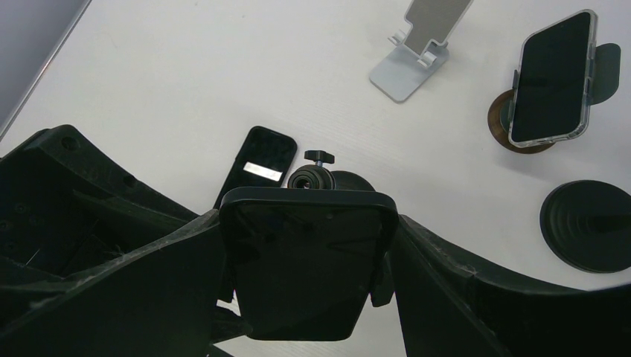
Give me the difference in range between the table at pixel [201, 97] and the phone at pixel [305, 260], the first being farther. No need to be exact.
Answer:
36 centimeters.
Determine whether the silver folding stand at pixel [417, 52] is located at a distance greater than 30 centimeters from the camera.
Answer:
Yes
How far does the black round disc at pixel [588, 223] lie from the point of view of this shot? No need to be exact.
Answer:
It's roughly 38 centimeters from the lens.
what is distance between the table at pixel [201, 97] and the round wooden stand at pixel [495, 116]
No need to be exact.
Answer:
Just about 43 centimeters.
